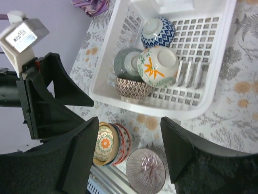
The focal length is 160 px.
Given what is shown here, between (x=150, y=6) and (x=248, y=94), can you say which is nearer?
(x=248, y=94)

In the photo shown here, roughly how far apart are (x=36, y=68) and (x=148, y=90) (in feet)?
0.933

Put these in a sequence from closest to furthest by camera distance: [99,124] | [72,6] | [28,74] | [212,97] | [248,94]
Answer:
[28,74] → [212,97] → [248,94] → [99,124] → [72,6]

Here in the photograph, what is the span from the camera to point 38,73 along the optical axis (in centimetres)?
20.8

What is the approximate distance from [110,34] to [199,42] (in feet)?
0.838

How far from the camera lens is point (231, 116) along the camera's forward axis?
37.4cm

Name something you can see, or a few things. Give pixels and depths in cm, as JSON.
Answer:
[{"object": "orange flower", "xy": [152, 71], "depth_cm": 39.7}]

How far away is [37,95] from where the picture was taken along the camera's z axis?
8.49 inches

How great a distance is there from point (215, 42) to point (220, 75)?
9.2 centimetres

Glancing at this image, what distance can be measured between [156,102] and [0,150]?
2.414 feet

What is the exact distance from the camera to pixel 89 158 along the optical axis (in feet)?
0.384

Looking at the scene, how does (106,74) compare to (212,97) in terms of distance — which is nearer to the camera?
(212,97)

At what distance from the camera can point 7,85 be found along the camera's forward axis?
0.226 metres

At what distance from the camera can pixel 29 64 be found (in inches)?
8.60

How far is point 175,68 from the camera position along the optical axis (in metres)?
0.400

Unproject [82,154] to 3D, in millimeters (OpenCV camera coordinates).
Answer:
(-31, 36, 102)

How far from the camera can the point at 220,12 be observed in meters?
0.428

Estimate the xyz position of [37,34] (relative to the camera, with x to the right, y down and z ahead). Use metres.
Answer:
(-0.118, -0.082, 0.198)
